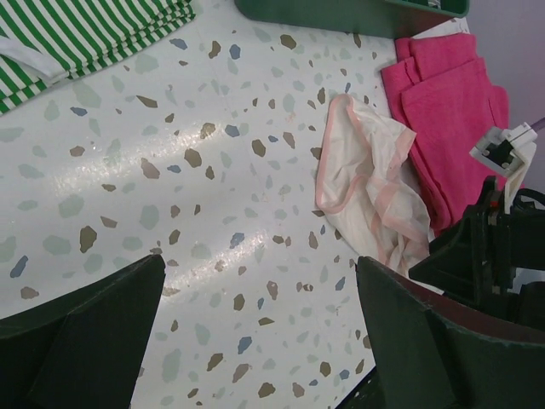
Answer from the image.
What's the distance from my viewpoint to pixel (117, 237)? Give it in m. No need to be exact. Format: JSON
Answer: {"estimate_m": 0.27}
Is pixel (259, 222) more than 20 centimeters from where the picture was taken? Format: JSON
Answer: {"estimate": true}
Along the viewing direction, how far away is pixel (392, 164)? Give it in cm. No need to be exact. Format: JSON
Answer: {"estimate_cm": 39}
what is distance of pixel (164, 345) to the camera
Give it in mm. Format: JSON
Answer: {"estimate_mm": 285}
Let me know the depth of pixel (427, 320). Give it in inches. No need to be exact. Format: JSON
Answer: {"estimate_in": 3}
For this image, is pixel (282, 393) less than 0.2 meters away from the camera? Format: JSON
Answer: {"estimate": false}
